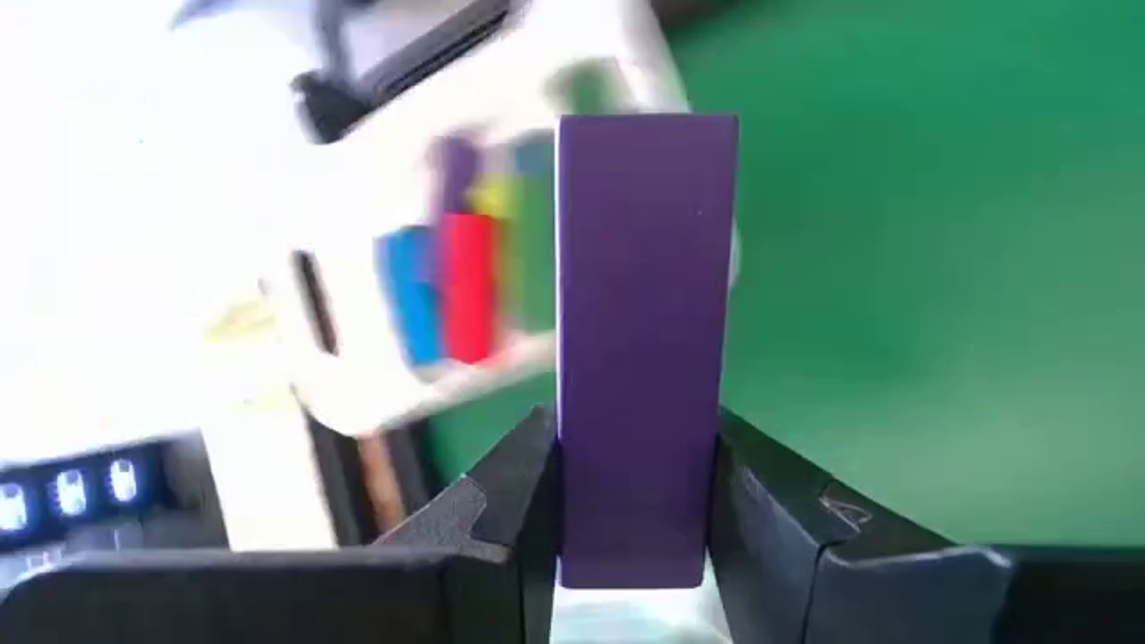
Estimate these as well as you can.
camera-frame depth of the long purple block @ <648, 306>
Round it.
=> 0.09 meters.
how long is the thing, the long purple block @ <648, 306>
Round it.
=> 0.08 meters.
